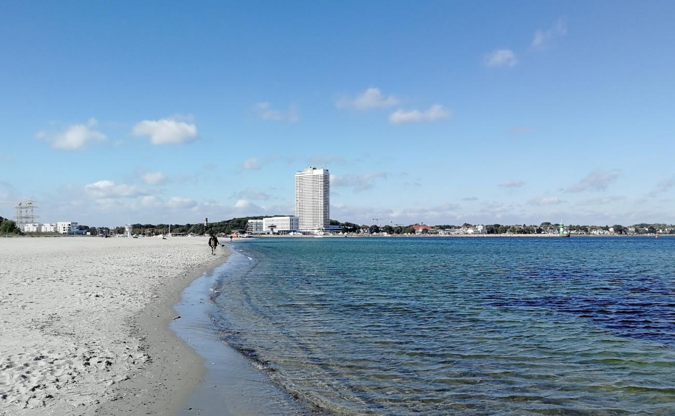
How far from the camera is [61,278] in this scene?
21.6 m

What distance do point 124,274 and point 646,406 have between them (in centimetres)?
2556

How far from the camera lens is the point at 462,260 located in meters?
56.0

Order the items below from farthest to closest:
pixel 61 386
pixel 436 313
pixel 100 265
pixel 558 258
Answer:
1. pixel 558 258
2. pixel 100 265
3. pixel 436 313
4. pixel 61 386

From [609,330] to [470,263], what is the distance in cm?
3482

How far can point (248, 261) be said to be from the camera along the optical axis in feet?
166

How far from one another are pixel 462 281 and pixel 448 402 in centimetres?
2235

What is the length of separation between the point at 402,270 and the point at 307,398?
3181 centimetres

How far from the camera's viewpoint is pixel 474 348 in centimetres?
1196

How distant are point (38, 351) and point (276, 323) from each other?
7355 millimetres

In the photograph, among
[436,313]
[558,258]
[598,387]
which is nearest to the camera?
[598,387]

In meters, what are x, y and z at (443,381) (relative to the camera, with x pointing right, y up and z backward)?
(2.17, -3.54, -9.22)

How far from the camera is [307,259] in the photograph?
2243 inches

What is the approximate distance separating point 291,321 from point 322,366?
5.51 metres

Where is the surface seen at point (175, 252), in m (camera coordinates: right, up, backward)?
(-20.93, -5.75, -58.34)

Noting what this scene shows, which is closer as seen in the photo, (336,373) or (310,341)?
(336,373)

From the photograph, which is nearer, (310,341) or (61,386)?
(61,386)

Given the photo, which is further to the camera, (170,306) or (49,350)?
(170,306)

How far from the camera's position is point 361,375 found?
31.3ft

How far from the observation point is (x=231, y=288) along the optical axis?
82.2 ft

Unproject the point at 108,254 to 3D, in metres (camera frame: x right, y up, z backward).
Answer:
(-23.19, -4.66, -45.72)

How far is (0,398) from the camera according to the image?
21.5 feet

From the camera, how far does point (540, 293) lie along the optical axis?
942 inches
